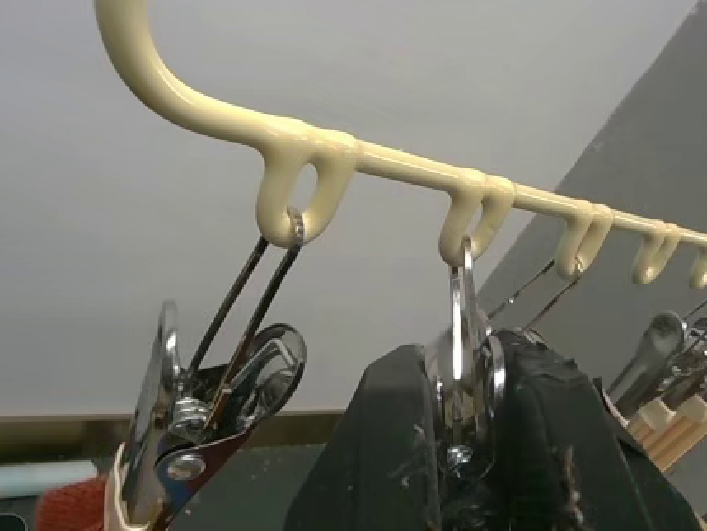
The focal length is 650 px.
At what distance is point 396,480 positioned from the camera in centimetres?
6.4

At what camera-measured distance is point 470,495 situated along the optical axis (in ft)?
0.28

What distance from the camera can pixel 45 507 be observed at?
137 mm

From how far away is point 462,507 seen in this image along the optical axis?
0.279 ft

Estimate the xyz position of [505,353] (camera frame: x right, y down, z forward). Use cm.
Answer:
(2.1, 1.2, 9.0)

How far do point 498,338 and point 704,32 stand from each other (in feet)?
3.37

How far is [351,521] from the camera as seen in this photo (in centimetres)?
6.0

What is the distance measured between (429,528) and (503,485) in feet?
0.09

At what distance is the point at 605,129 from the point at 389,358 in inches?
41.49

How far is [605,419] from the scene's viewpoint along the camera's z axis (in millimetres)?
71

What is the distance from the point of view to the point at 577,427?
0.229ft

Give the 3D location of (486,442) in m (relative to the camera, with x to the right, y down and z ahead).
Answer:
(0.018, 0.024, 0.087)

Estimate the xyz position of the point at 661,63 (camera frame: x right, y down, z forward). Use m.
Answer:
(0.470, -0.309, 0.969)

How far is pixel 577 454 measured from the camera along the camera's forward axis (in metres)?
0.07

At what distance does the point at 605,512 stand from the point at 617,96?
1.14m

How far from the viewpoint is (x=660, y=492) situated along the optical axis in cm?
6.4
